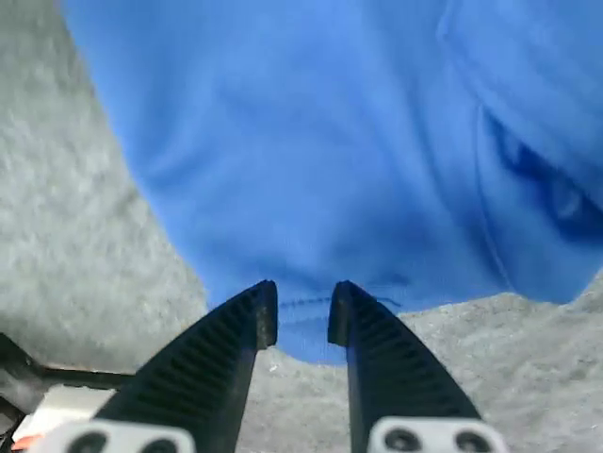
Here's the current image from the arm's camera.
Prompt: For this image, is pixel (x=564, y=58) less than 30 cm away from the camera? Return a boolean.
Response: true

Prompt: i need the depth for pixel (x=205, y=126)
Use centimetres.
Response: 14.9

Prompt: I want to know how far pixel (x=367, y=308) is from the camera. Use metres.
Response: 0.117

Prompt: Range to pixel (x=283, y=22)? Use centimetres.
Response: 12.9

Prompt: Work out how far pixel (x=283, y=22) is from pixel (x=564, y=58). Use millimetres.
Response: 86

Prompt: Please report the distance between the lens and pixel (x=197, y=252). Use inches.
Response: 7.1

